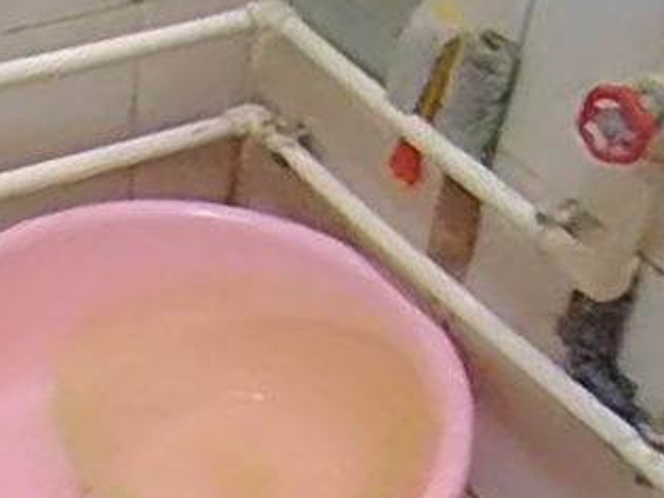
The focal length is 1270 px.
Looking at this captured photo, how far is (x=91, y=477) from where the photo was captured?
1.006m

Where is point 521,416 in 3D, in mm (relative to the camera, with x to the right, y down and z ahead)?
(155, 137, 1042)

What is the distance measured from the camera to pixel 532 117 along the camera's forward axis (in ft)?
3.074

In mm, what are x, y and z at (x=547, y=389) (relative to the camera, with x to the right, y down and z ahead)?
(165, 108, 983)

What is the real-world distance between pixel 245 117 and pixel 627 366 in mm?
449

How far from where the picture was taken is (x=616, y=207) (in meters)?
0.900

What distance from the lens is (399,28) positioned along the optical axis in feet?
3.411

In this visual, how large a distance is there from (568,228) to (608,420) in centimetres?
14.4

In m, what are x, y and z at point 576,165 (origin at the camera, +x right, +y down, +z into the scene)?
(0.175, -0.060, 0.918)

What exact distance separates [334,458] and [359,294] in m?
0.151

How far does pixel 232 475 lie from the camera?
3.411 ft

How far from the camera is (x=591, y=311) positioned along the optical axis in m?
0.929

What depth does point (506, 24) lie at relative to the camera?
3.174ft

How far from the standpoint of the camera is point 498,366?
3.355 ft

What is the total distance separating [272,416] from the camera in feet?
3.511
